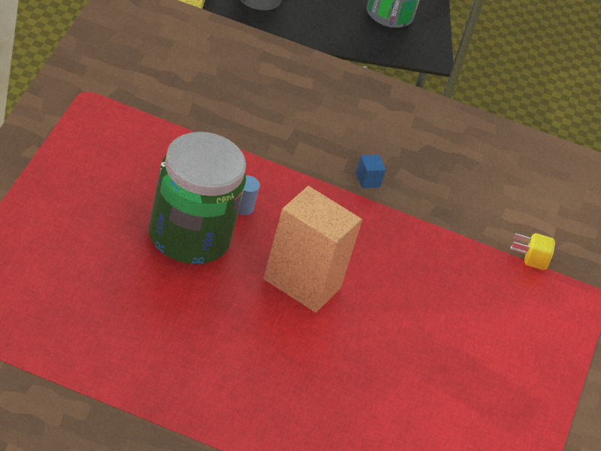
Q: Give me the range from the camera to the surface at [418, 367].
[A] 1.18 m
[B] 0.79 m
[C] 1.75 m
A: [C] 1.75 m
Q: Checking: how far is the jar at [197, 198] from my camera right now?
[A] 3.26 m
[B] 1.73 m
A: [B] 1.73 m
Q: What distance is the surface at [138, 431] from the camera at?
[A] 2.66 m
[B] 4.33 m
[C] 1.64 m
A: [C] 1.64 m
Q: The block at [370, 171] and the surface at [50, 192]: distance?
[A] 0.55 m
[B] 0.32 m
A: [B] 0.32 m
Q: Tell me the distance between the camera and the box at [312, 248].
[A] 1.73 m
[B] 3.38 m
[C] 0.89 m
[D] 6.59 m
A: [A] 1.73 m
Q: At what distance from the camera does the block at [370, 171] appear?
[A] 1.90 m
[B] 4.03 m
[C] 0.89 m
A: [A] 1.90 m
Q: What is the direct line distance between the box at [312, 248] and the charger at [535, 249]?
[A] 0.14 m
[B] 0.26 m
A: [B] 0.26 m
